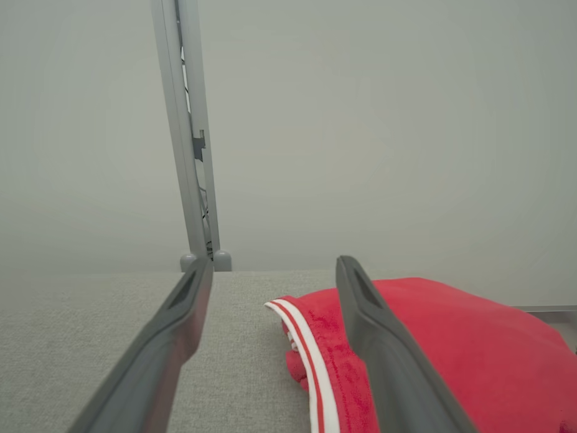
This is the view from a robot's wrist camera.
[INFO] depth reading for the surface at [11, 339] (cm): 25.8
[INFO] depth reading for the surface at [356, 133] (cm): 61.5
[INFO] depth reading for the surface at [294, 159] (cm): 62.5
